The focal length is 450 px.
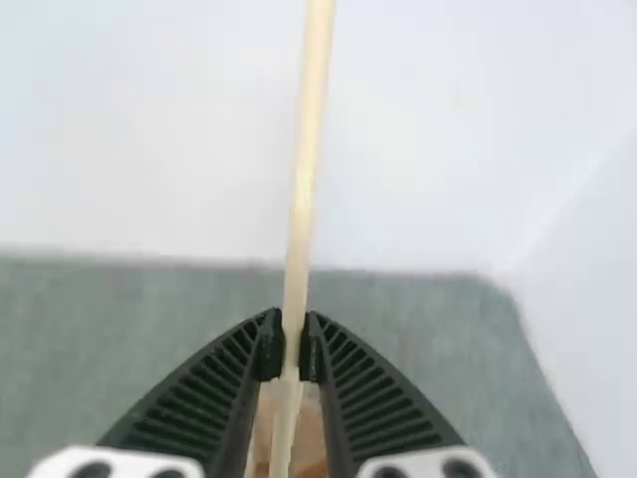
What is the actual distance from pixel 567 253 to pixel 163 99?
44.1 cm

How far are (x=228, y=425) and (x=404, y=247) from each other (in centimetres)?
45.8

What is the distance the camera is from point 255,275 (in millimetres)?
460

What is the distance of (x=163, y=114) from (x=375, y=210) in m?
0.23

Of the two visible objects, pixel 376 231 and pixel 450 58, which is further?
pixel 376 231

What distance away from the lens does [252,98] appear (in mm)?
362

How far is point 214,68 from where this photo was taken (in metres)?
0.34

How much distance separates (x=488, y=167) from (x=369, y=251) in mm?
155

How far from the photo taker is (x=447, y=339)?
0.48 metres

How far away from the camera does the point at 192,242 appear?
0.46 meters

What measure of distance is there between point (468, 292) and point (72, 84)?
1.477 ft

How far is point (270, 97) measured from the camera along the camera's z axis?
363 millimetres

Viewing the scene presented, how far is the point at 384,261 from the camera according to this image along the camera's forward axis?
539 millimetres

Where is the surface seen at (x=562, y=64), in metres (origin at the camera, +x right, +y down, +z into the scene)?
(0.209, -0.142, 0.380)

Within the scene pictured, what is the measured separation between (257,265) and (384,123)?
0.626ft

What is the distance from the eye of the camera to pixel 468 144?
430mm

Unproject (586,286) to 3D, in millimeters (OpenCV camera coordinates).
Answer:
(287, 55, 476)

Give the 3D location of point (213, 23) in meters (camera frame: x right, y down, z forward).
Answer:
(-0.070, -0.148, 0.318)

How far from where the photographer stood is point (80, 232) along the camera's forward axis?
0.44 meters

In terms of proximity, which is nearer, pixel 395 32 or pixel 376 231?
pixel 395 32
